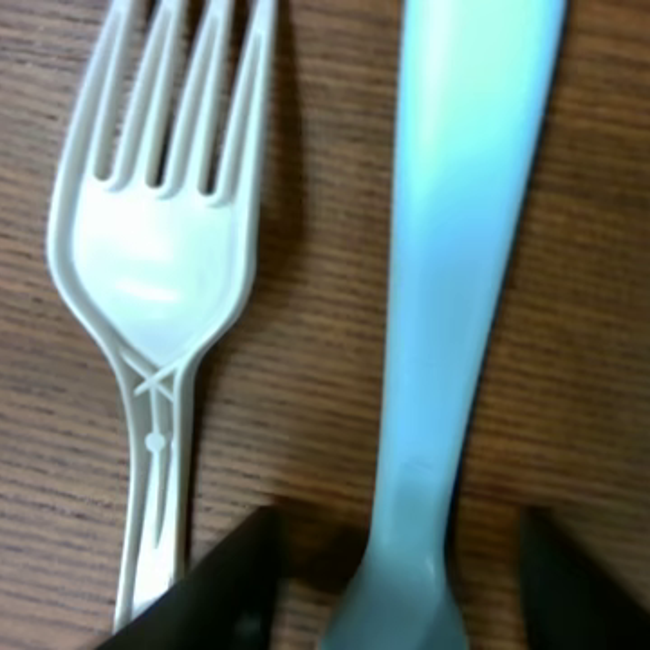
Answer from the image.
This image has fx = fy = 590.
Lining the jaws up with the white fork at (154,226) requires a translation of 3.4 cm to the left and 4.9 cm up.
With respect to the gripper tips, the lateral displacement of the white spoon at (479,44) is 1.1 cm to the right.
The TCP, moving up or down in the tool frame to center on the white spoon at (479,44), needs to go 7.2 cm up.
